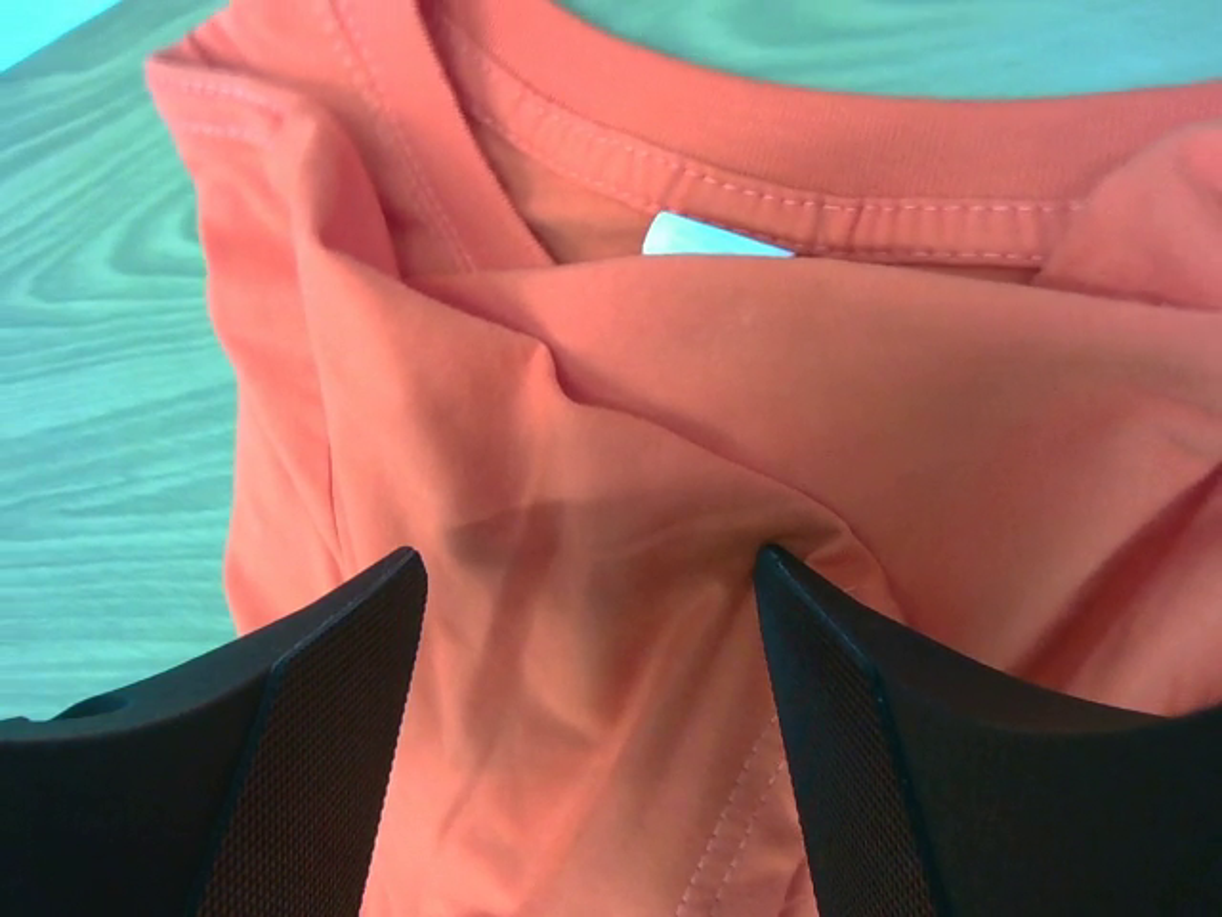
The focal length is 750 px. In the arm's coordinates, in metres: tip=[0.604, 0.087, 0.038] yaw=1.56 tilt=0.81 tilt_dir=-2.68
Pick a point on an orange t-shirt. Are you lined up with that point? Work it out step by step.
Orange t-shirt: pixel (961, 402)
Where the gripper would land if lowered straight down: (589, 559)
Offset right in the image ≈ 0.067 m
Offset up in the image ≈ 0.033 m
Image right, in the arm's axes = (cos(yaw), sin(yaw)) = (cos(1.56), sin(1.56)) = (0.011, 1.000)
Image up, in the arm's axes = (-sin(yaw), cos(yaw)) = (-1.000, 0.011)
Move = offset right × image right + offset up × image up = 0.067 × (0.011, 1.000) + 0.033 × (-1.000, 0.011) = (-0.032, 0.067) m
Target = tip + move = (0.604, 0.087) + (-0.032, 0.067) = (0.572, 0.154) m
Length of the move = √((-0.032)² + 0.067²) = 0.074 m
Lined up (within 0.02 m)? 0.074 ≥ 0.02, so no
